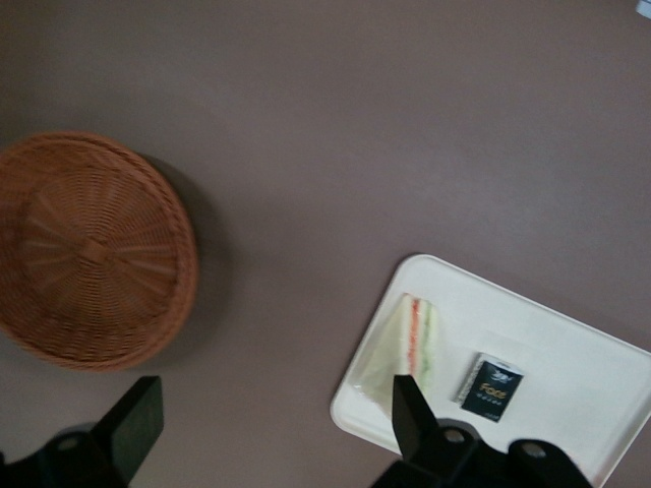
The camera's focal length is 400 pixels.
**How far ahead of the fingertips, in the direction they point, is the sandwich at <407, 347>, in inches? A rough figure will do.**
13 inches

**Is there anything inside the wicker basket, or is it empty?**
The wicker basket is empty.

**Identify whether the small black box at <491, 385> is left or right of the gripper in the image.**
right

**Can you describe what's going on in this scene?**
A brown woven basket sits on the left of a plain grayish-brown surface, and a white tray lies at the lower right. On the tray are a wedge-shaped sandwich-like item with colored stripes and a small dark box with lettering on it. Black gripper fingers reach in from the bottom edge.

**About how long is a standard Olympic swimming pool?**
50 meters.

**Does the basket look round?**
Yes, it's round.

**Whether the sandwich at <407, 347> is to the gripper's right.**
yes

